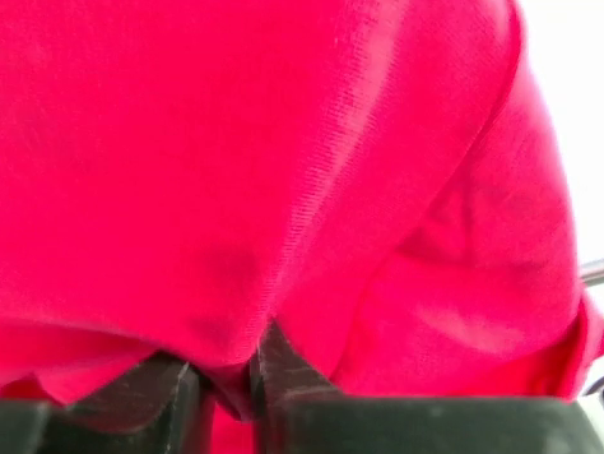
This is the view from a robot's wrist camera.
I'd like the distance from the camera to the surface at (x=151, y=123).
Answer: 8.8 cm.
Is the surface at (x=154, y=23) less than 5 cm from the camera?
Answer: No.
Tell me the distance from the viewpoint to the surface at (x=54, y=453).
Answer: 3.8 cm.
Where along the depth axis is the surface at (x=145, y=218), counting from the camera?
Answer: 9.3 cm.
